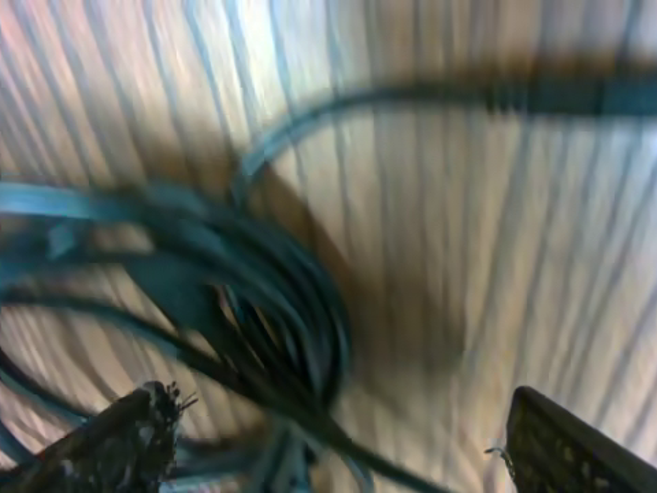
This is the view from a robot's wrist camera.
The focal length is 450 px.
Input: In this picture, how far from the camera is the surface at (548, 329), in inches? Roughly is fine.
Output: 4
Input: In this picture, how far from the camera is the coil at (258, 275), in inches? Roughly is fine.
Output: 4
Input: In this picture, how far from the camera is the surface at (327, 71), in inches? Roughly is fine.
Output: 4
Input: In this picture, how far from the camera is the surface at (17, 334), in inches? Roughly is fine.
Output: 6
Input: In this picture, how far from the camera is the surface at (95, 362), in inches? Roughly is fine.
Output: 6
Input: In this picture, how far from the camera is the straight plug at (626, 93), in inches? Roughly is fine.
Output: 3
